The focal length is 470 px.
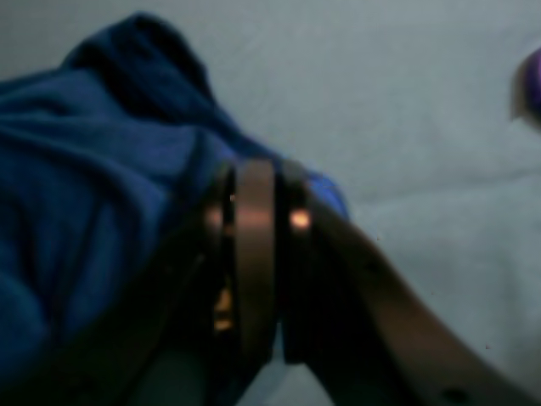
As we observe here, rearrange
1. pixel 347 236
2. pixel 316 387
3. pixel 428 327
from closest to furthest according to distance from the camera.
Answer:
1. pixel 428 327
2. pixel 347 236
3. pixel 316 387

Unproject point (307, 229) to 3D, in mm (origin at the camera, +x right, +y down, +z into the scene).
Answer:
(8, 6, 96)

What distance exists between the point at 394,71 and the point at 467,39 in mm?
47

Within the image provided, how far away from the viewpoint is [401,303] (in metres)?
0.071

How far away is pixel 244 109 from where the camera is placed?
0.250 m

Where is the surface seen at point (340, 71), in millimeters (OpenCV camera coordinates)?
(38, -71, 257)

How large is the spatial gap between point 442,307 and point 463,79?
0.126m

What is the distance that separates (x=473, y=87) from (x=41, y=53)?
235mm

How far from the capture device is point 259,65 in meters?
0.254

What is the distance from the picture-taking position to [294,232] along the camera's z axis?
0.316 feet

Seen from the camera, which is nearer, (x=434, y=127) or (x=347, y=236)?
(x=347, y=236)

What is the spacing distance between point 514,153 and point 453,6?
9.0cm

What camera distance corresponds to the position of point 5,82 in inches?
9.49

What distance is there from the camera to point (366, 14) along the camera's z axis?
264 millimetres

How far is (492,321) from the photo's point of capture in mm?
241

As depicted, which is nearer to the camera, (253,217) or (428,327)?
(428,327)

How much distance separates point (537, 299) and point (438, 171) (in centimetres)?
8.5

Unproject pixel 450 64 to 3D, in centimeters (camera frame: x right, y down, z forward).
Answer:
(10.0, -7.7, 26.2)

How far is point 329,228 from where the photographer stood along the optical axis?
9.3 cm

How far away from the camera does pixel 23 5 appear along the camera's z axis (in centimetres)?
25.2

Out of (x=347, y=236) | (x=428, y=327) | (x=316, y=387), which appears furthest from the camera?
(x=316, y=387)

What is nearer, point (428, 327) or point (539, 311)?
point (428, 327)

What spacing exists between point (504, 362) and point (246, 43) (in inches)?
8.51
